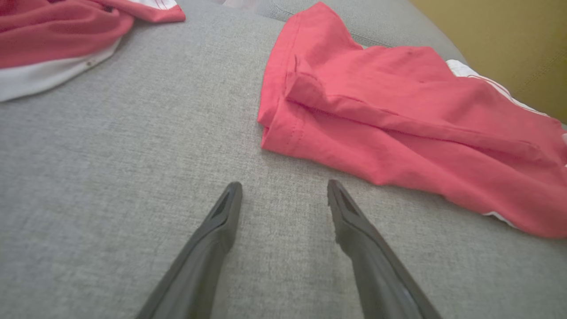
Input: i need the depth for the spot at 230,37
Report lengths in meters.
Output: about 0.197 meters
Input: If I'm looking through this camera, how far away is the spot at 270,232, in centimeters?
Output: about 9.8 centimeters
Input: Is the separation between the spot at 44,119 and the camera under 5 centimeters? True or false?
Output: false
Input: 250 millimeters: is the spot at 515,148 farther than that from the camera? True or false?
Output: false
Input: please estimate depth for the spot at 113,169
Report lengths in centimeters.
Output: about 9.8 centimeters
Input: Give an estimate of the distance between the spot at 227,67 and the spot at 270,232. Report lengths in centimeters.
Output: about 13.0 centimeters
